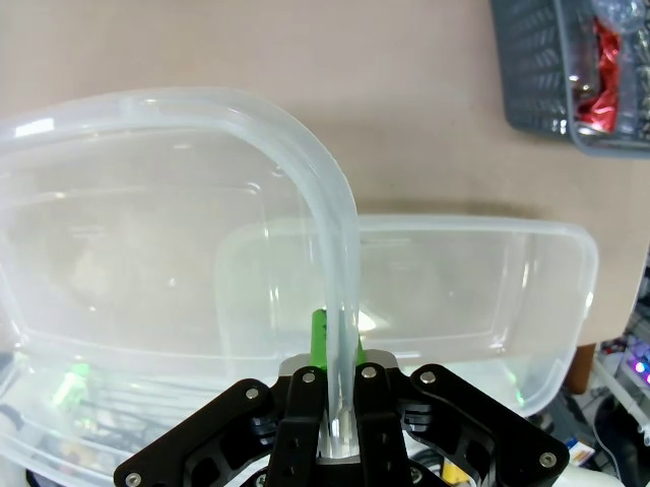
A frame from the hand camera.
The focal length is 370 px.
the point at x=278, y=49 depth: 30.0 cm.
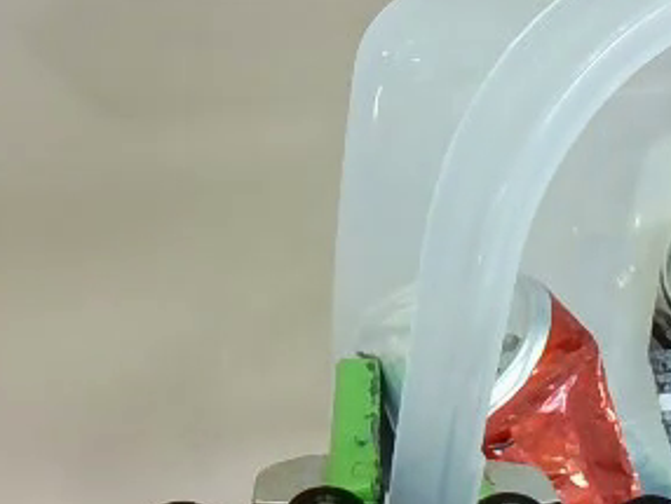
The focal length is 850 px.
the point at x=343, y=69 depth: 34.9 cm.
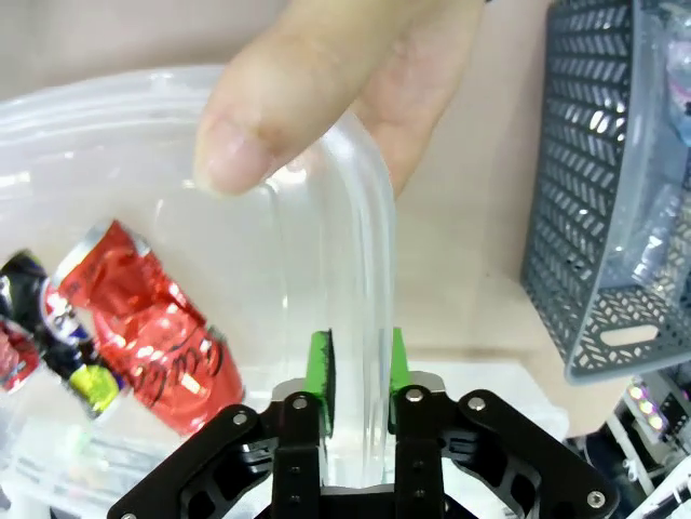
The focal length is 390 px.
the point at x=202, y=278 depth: 33.5 cm.
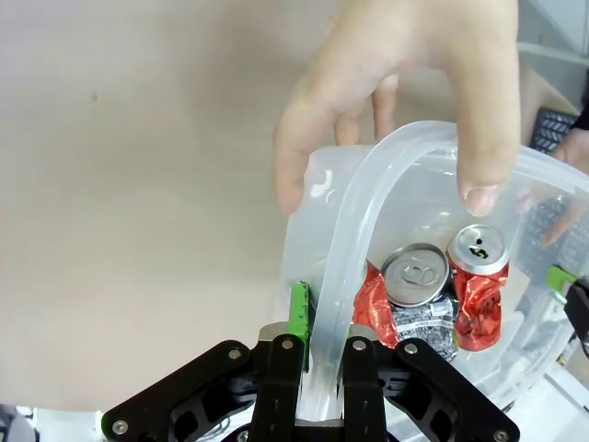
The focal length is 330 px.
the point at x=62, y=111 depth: 22.2 cm.
